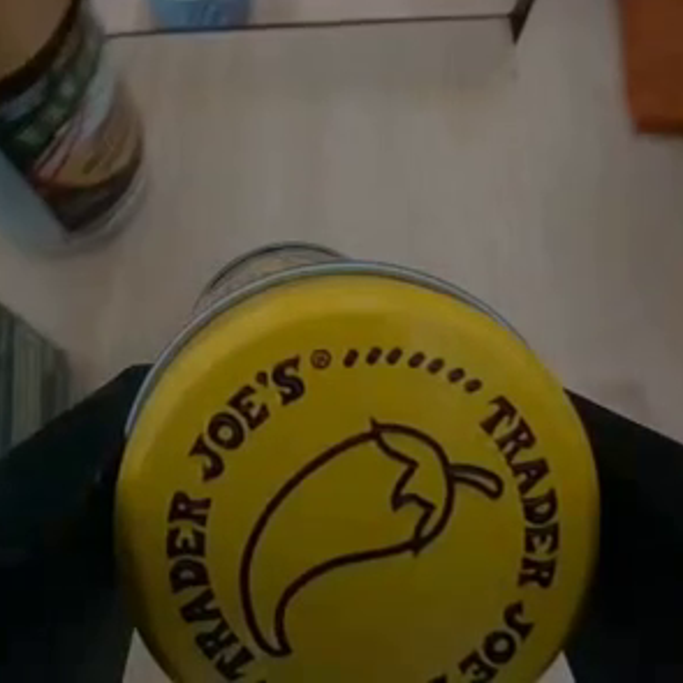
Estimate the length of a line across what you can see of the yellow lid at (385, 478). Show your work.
Actual size ≈ 4.5 cm
Edge pixels: (121, 478), (593, 478)
Size in pixels = 593 - 121 = 472 px
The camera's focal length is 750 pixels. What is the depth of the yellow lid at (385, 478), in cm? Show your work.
Distance = focal length * actual size / size in pixels = 750 * 4.5 / 472 = 7.2 cm
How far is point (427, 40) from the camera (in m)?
0.415
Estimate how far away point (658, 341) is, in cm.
35.2
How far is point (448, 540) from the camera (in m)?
0.069
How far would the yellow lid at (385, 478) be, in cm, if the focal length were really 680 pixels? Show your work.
Distance = focal length * actual size / size in pixels = 680 * 4.5 / 472 = 6.5 cm
